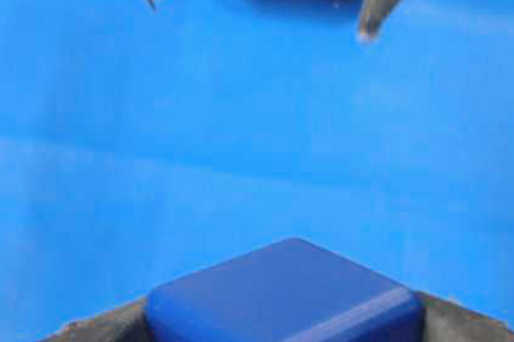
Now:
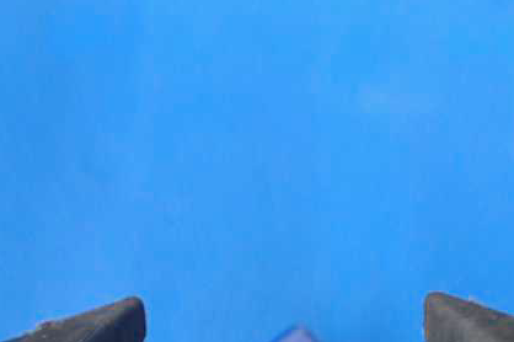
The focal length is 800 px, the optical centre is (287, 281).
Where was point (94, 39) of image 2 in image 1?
[104, 207]
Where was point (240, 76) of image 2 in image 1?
[200, 237]
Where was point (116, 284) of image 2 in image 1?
out of view
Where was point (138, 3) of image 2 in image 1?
[135, 185]
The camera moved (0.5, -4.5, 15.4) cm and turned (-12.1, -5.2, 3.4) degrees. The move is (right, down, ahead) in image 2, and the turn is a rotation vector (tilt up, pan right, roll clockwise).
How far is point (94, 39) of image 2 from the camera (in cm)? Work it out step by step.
Same point in image 1: (104, 207)
Lens distortion: small
Without the rotation = (104, 207) rotated by (12.1, 5.2, -3.4) degrees = (164, 43)
Parallax in x = 164 - 94 = 70 px
Pixels from centre = 164 - 287 = -123 px
Depth = (focal length * move right - pixels from centre * move ahead) / parallax = (800 * 0.5 - (-123) * 15.4) / 70 = (400 - (-1894.2)) / 70 = 2294.2 / 70 = 32.8 cm
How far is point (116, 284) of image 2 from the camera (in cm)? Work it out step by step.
Same point in image 1: out of view, so can't triangulate
Depth ~ 29.5 cm
